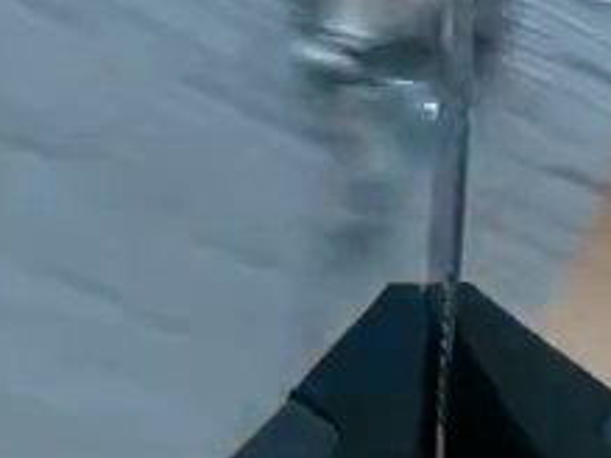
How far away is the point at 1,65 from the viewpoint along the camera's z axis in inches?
7.74

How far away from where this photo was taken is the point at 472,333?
89 mm

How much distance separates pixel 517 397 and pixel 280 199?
122 mm

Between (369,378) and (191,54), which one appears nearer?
(369,378)

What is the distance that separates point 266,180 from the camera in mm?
193

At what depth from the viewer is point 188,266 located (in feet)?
0.65

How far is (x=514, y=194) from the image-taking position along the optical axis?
0.19m

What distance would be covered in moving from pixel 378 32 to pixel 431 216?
1.57 inches

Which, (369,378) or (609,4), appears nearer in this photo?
(369,378)

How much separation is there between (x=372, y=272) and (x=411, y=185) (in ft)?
0.07

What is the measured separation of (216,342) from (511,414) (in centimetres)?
13.3

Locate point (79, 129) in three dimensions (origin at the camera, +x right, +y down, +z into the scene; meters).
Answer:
(-0.048, -0.021, 0.196)

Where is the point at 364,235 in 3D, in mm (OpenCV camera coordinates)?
(13, 1, 192)

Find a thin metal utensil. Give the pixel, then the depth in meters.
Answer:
(450, 160), 0.186 meters

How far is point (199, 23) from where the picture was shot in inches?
7.46

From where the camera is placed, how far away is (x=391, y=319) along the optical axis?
9.4 cm

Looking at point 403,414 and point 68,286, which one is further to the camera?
point 68,286

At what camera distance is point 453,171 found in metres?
0.19
